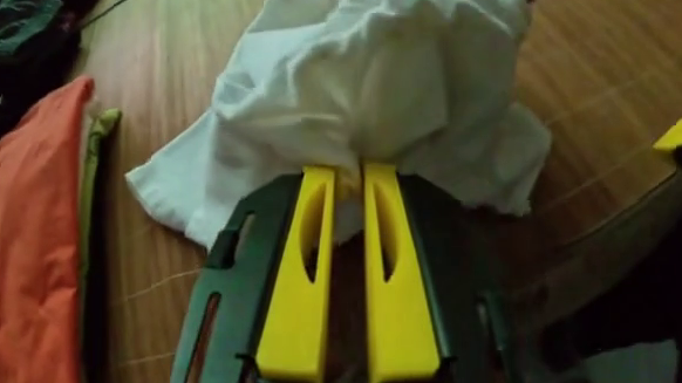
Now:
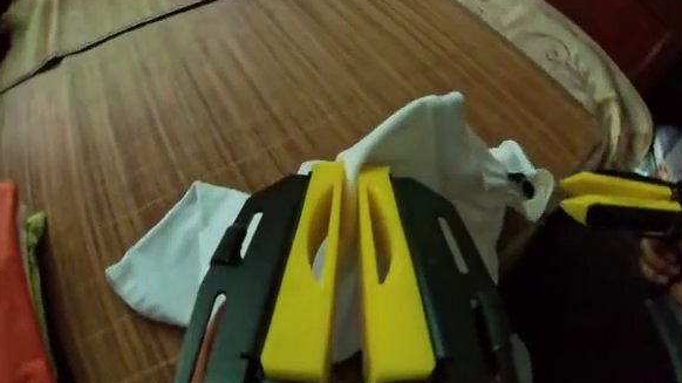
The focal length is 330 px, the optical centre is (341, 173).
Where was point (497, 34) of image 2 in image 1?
out of view
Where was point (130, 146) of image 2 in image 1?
[216, 40]
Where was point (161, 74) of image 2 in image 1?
out of view
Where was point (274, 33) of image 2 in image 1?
out of view
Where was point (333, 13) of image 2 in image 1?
out of view
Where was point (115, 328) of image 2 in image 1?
[158, 224]
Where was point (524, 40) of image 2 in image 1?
out of view
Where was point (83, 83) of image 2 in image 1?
out of view
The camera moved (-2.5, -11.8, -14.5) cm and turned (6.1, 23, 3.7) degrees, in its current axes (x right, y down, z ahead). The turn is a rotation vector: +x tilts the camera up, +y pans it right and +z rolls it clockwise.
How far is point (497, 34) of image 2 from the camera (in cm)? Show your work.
Match in image 1: out of view, so can't triangulate
Depth by eye ≈ 93.6 cm
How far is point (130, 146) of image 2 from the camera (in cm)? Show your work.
Match in image 1: (216, 40)
Lens distortion: too large to triangulate
Depth by eye ≈ 59.0 cm
